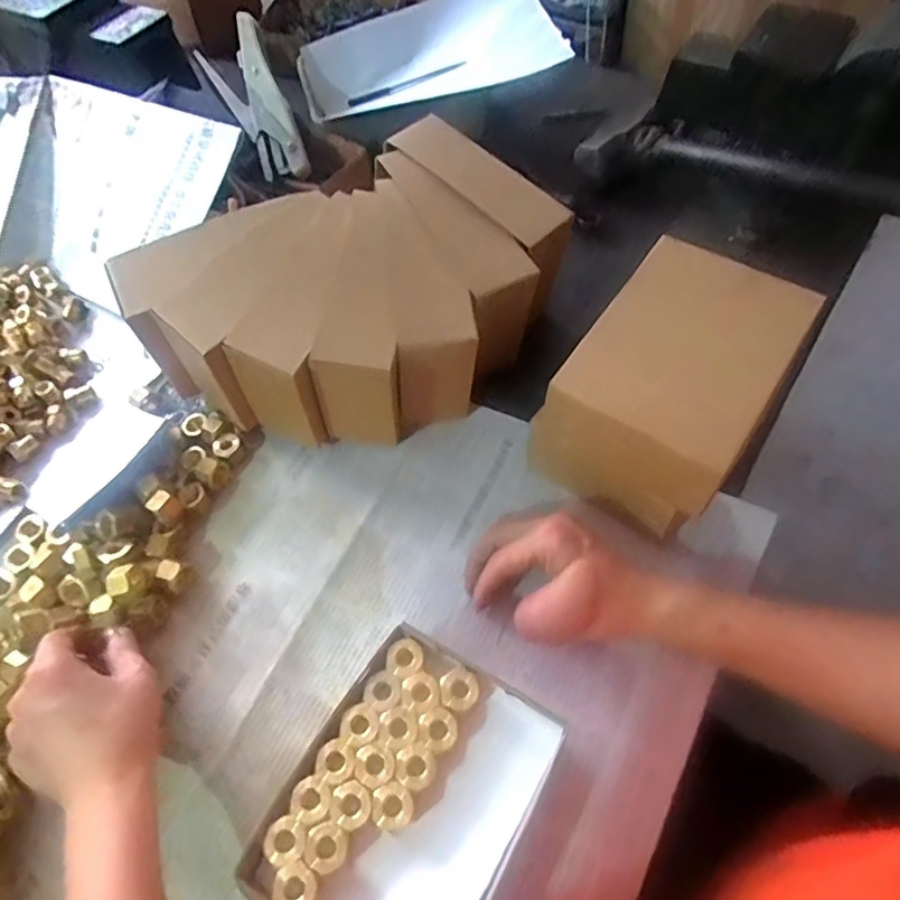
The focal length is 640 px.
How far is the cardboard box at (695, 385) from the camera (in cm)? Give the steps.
Opposite edges: (733, 261), (601, 500)
Physical span across the line of sight: about 19.5 cm
Span in pixels = sqrt((733 - 601)^2 + (500 - 261)^2) = 273 px
Depth = focal length * physical span / span in pixels = 640 * 19.5 / 273 = 45.7 cm
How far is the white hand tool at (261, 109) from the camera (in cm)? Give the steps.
Opposite edges: (239, 12), (304, 178)
Physical span across the line of sight: about 18.5 cm
Span in pixels = sqrt((304 - 239)^2 + (178 - 12)^2) = 178 px
Depth = focal length * physical span / span in pixels = 640 * 18.5 / 178 = 66.5 cm
